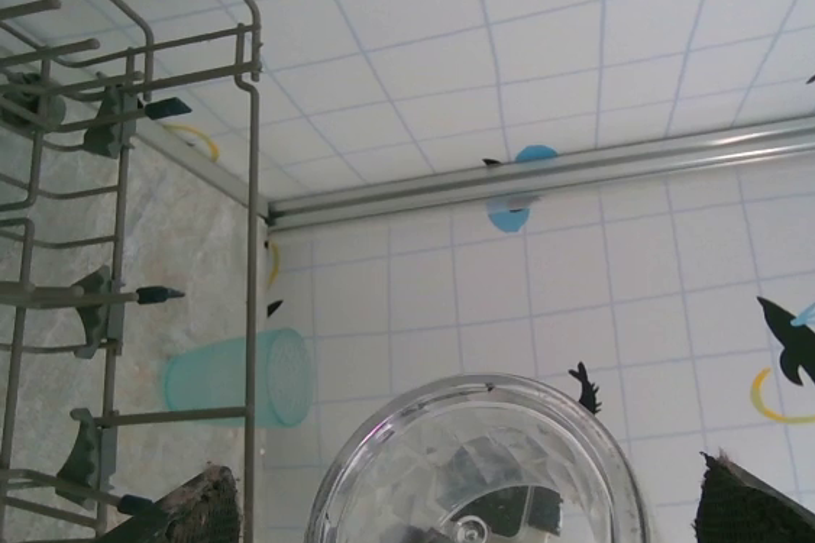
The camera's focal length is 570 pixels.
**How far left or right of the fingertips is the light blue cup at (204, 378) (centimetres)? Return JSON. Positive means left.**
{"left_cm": 19.6}

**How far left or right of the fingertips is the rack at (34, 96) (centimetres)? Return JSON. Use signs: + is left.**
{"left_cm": 24.7}

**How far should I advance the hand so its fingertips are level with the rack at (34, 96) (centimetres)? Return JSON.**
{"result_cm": 26.7}

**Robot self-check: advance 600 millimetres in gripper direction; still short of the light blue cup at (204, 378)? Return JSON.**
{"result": false}

